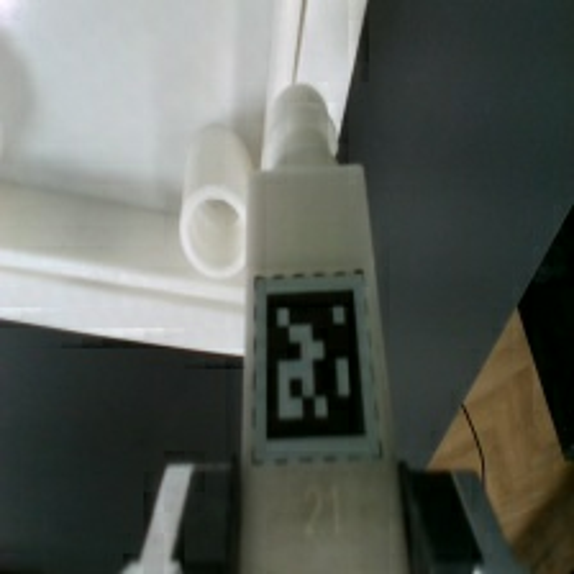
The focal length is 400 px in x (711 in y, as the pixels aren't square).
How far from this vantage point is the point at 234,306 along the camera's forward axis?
8.22 inches

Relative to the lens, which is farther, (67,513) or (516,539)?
(516,539)

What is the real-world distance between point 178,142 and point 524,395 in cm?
184.1

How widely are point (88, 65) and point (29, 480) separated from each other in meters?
0.229

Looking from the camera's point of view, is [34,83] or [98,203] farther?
[98,203]

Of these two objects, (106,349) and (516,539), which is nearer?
(106,349)

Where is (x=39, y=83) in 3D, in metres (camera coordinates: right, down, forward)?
(-0.110, -0.049, 0.178)

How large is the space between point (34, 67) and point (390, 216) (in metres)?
0.176

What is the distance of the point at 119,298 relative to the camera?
0.196 meters

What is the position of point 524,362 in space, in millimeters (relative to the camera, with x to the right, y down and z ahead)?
(915, 177, 1596)

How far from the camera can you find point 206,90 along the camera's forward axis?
184 millimetres

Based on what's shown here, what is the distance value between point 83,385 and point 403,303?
0.212 metres

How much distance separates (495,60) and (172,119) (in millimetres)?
151

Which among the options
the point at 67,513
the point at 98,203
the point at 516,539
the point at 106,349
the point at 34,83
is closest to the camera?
the point at 34,83

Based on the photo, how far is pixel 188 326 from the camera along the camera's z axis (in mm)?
208

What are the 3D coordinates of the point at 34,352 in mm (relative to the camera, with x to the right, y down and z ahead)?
(-160, 25, 253)

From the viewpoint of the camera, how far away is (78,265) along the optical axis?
0.623 ft

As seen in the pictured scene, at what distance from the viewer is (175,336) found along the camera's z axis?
8.23 inches

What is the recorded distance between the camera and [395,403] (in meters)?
0.301

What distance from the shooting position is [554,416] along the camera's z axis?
0.947 meters

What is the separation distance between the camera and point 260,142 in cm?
19.7

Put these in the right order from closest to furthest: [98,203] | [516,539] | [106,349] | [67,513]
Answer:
[98,203] < [106,349] < [67,513] < [516,539]

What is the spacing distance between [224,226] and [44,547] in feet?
0.960
